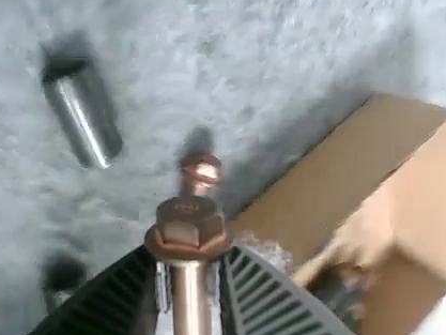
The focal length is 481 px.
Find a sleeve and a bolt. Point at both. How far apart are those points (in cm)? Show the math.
Sleeve: pixel (81, 113), depth ≈ 16.3 cm
Bolt: pixel (188, 238), depth ≈ 10.7 cm
Gap across the image ≈ 5.2 cm
Depth gap = 16.3 - 10.7 = 5.6 cm
Distance = √(gap across the image² + depth gap²) = √(5.2² + 5.6²) = 7.6 cm
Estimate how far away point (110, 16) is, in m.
0.17
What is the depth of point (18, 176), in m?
0.17
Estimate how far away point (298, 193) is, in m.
0.24
